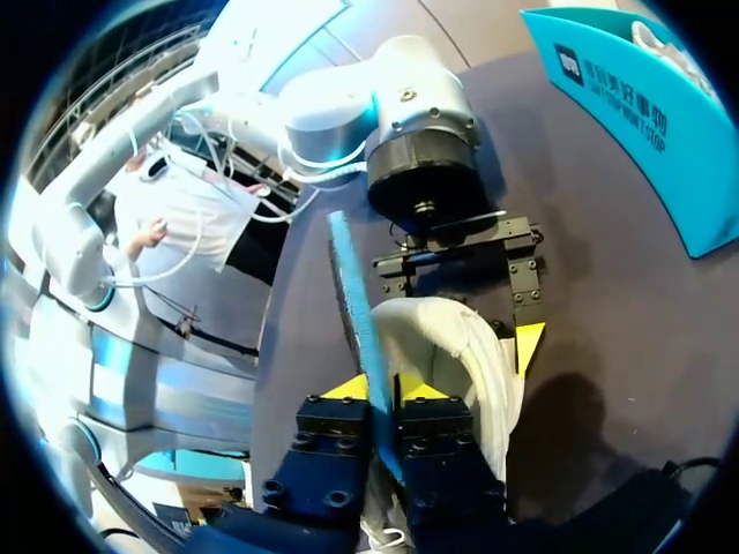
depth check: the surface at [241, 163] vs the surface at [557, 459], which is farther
The surface at [241, 163].

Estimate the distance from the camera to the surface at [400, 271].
19.3 cm.

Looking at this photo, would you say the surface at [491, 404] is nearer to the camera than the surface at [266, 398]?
Yes.

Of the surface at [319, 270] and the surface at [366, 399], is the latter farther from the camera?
No.

